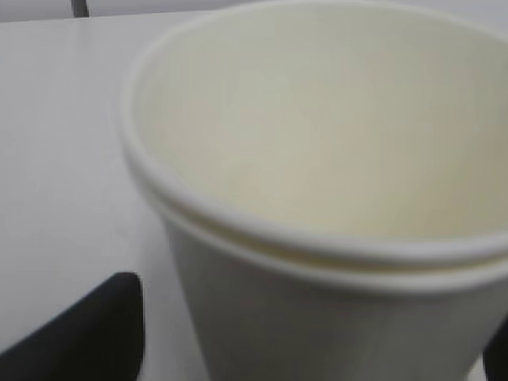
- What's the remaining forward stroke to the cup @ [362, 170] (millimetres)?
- About 23 mm along the axis.
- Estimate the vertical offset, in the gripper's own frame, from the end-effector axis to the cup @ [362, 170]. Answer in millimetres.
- Shift 26 mm up.
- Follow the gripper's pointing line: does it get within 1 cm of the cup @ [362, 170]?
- no
